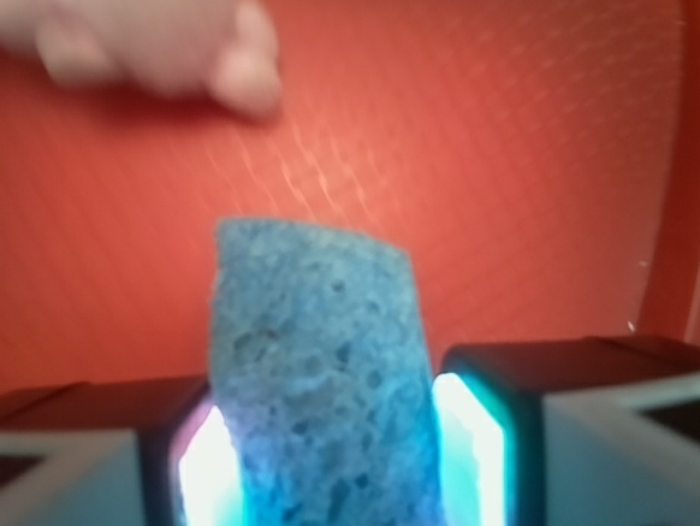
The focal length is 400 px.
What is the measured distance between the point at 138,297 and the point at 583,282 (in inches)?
5.52

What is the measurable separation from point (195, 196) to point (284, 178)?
2.6 cm

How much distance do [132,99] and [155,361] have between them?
0.08m

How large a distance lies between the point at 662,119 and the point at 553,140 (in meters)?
0.05

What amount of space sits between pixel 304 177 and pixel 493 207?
60 mm

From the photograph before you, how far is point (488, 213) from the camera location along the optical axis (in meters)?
0.12

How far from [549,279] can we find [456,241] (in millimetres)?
34

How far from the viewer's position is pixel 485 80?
0.407ft

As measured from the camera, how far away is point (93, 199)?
0.11m

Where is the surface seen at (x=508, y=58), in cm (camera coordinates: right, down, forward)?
(5.1, -6.6, 12.5)

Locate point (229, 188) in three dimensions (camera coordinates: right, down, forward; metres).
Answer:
(-0.035, -0.022, 0.114)

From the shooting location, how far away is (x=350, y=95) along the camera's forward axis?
0.12 m

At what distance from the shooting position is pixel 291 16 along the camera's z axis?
11.5cm

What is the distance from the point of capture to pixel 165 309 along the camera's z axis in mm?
112

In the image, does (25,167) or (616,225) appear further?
(616,225)

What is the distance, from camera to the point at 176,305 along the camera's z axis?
0.11 metres

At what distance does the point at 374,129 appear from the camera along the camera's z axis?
0.12 metres

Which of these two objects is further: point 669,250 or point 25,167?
point 669,250

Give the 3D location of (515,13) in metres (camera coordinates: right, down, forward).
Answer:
(0.054, -0.081, 0.125)

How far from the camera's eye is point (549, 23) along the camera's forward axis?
126mm
